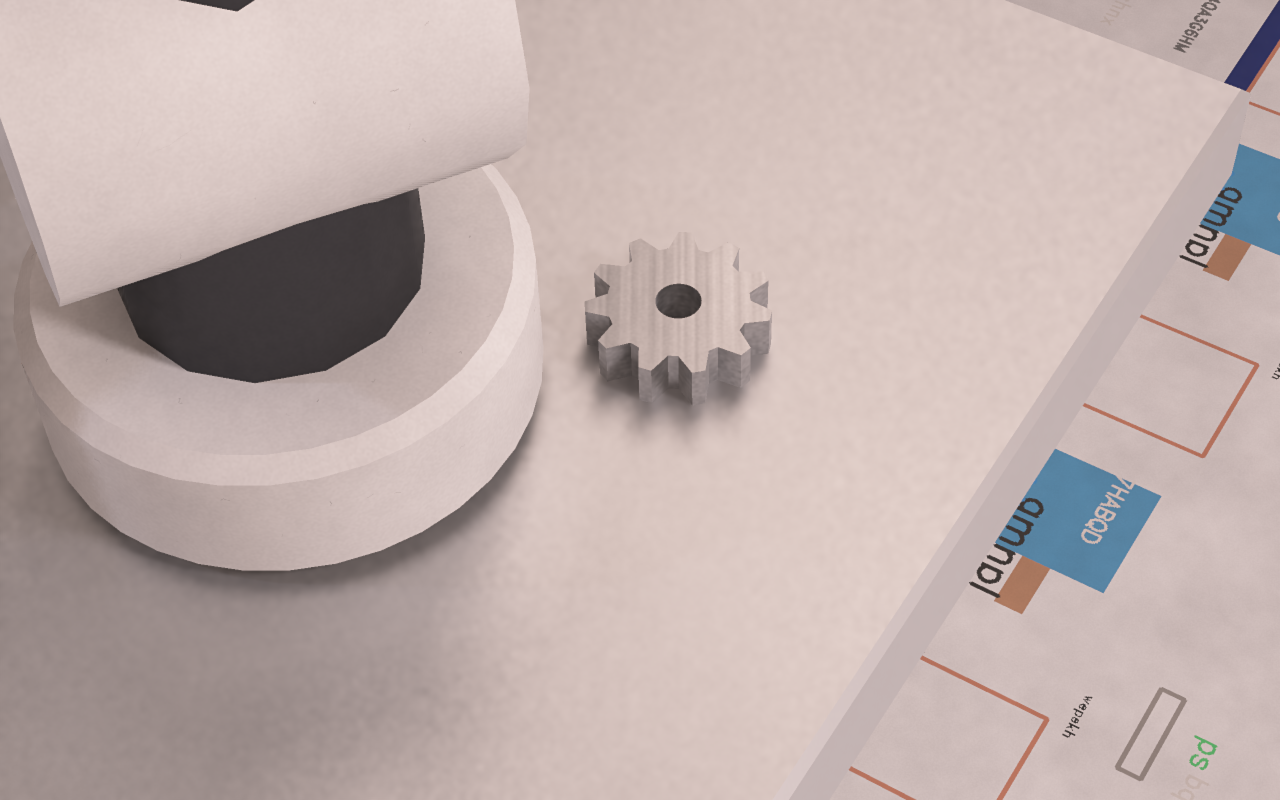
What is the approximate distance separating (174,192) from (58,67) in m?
0.028

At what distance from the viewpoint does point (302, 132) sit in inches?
15.17

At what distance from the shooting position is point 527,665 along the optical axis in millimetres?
442

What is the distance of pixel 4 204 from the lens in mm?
520

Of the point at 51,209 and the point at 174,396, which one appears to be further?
the point at 174,396

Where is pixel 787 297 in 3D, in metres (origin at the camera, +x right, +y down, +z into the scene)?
(0.031, -0.022, 0.498)

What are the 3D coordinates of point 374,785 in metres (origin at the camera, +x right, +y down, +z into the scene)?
(-0.048, 0.070, 0.427)

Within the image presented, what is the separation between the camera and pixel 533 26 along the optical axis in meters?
0.552

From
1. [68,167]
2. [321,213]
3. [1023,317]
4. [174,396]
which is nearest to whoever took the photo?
[68,167]

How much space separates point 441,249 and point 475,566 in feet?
0.204

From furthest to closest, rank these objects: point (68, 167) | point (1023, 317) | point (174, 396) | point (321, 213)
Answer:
1. point (1023, 317)
2. point (174, 396)
3. point (321, 213)
4. point (68, 167)

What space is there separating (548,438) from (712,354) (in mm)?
37

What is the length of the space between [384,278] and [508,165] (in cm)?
9.3

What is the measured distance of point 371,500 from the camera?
0.442 m

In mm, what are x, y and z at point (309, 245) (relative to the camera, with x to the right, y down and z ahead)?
(-58, -27, 417)

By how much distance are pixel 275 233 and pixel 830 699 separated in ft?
0.432

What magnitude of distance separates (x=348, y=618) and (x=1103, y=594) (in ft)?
2.726

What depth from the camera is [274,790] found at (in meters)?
0.426

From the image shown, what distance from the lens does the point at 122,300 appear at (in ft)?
1.490

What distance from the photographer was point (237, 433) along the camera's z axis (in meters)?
0.434

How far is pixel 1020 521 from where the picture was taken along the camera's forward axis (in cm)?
125.4
